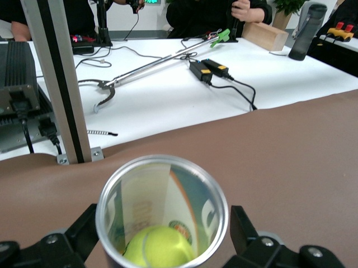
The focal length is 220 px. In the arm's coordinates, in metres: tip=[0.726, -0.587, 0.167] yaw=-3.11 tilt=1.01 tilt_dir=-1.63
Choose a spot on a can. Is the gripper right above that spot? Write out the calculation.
Can: at (162, 192)
Going straight down, the gripper lands at: (164, 230)
Error right in the image ≈ -0.005 m
Error up in the image ≈ 0.018 m
Image right, in the arm's axes = (cos(yaw), sin(yaw)) = (cos(-3.11), sin(-3.11)) = (-1.000, -0.032)
Image up, in the arm's axes = (-sin(yaw), cos(yaw)) = (0.032, -1.000)
Move = error right × image right + error up × image up = -0.005 × (-1.000, -0.032) + 0.018 × (0.032, -1.000) = (0.006, -0.018) m
New position = tip + move = (0.726, -0.587) + (0.006, -0.018) = (0.732, -0.605) m
Length of the move = √(0.006² + (-0.018)²) = 0.019 m
Lined up (within 0.02 m)? 0.019 < 0.02, so yes
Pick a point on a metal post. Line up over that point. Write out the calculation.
Metal post: at (56, 84)
Going straight down, the gripper lands at: (164, 230)
Error right in the image ≈ -0.157 m
Error up in the image ≈ 0.179 m
Image right, in the arm's axes = (cos(yaw), sin(yaw)) = (cos(-3.11), sin(-3.11)) = (-1.000, -0.032)
Image up, in the arm's axes = (-sin(yaw), cos(yaw)) = (0.032, -1.000)
Move = error right × image right + error up × image up = -0.157 × (-1.000, -0.032) + 0.179 × (0.032, -1.000) = (0.163, -0.174) m
New position = tip + move = (0.726, -0.587) + (0.163, -0.174) = (0.889, -0.761) m
Length of the move = √(0.163² + (-0.174)²) = 0.238 m
Lined up before moving (within 0.02 m)? 0.238 ≥ 0.02, so no
